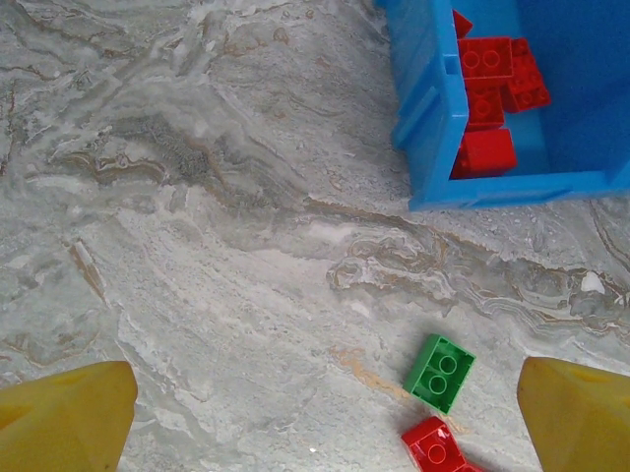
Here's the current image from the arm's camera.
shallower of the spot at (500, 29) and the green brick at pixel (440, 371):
The green brick at pixel (440, 371)
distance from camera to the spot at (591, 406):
0.069 meters
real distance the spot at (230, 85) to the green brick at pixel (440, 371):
0.282 meters
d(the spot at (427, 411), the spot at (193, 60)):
0.342 meters
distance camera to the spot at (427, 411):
0.295 meters
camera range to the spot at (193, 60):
0.324 meters
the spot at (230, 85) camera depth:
0.323 meters
